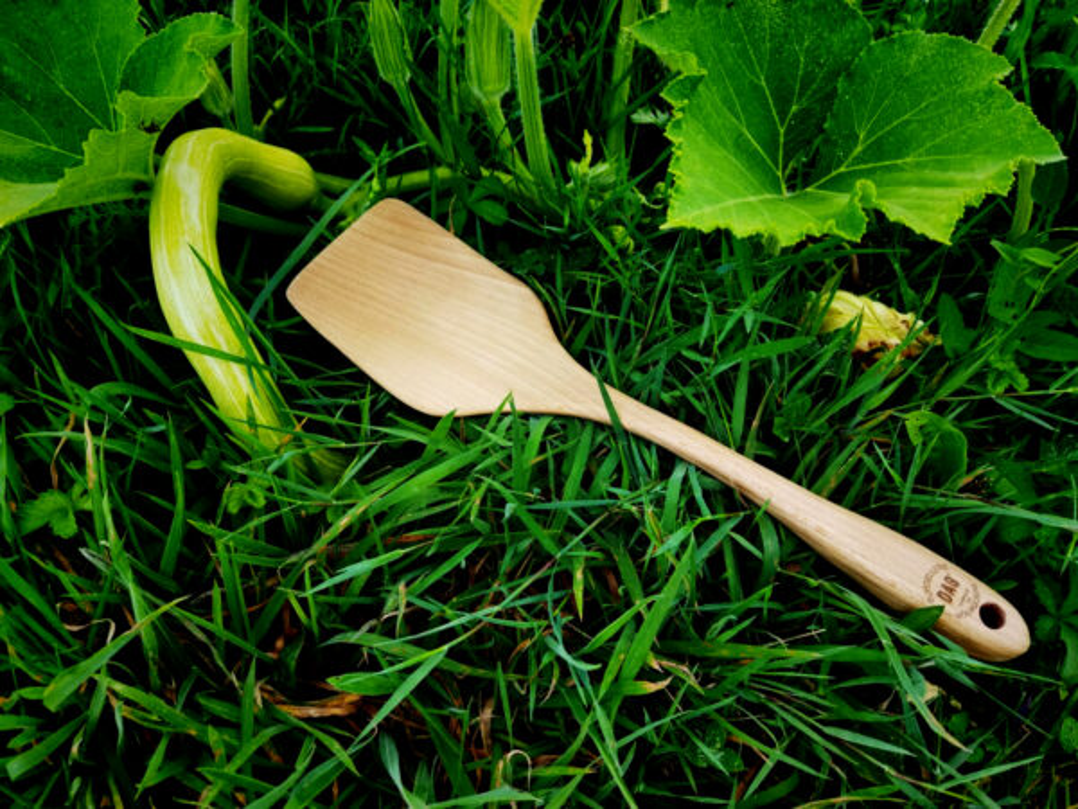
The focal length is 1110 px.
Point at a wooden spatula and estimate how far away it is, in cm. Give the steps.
Position in the image: (514, 351)
Edges: (320, 254), (1026, 637)
Size in pixels = √((1026 − 320)² + (637 − 254)²) = 803 px
True size ≈ 31.4 cm
Distance from the camera = focal length × true size / size in pixels = 1110 × 31.4 / 803 = 43.4 cm
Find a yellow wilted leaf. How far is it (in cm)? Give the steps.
Position in the image: (874, 324)
Edges: (827, 308), (933, 342)
Size in pixels = √((933 − 827)² + (342 − 308)²) = 111 px
True size ≈ 4.5 cm
Distance from the camera = focal length × true size / size in pixels = 1110 × 4.5 / 111 = 45.0 cm
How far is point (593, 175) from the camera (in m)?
0.456
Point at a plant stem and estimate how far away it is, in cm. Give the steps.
Position in the image: (532, 108)
Edges: (521, 31), (543, 189)
Size in pixels = √((543 − 521)² + (189 − 31)²) = 160 px
True size ≈ 6.3 cm
Distance from the camera = focal length × true size / size in pixels = 1110 × 6.3 / 160 = 43.7 cm
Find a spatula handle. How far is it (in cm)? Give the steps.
Position in the image: (852, 540)
Edges: (608, 389), (1028, 644)
Size in pixels = √((1028 − 608)² + (644 − 389)²) = 491 px
True size ≈ 17.3 cm
Distance from the camera = focal length × true size / size in pixels = 1110 × 17.3 / 491 = 39.1 cm
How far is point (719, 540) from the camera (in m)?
0.408
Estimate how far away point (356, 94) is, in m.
0.492
